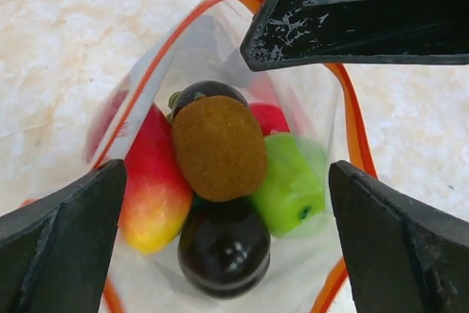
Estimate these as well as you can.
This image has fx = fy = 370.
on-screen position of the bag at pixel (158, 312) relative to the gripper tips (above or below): Below.
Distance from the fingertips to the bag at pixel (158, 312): 23.4 centimetres.
